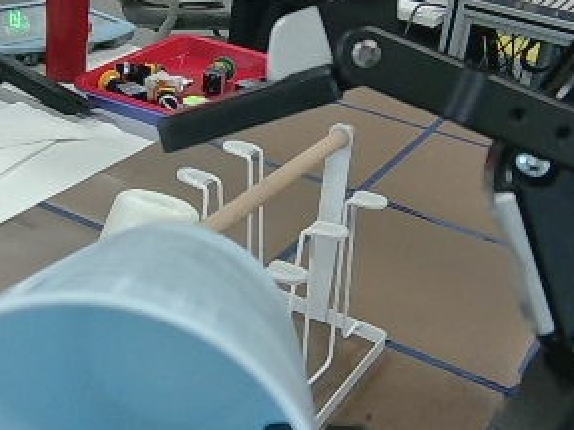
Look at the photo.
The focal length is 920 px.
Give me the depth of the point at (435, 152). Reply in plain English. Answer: 113.6 cm from the camera.
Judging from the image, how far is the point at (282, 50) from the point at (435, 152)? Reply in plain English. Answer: Best guess: 97.1 cm.
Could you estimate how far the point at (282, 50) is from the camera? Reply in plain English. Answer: The point at (282, 50) sits about 18.3 cm away.
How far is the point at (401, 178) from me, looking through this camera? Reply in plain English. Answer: Approximately 106.0 cm.
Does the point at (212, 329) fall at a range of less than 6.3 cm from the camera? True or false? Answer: False
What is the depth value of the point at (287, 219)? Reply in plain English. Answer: Looks like 93.2 cm.
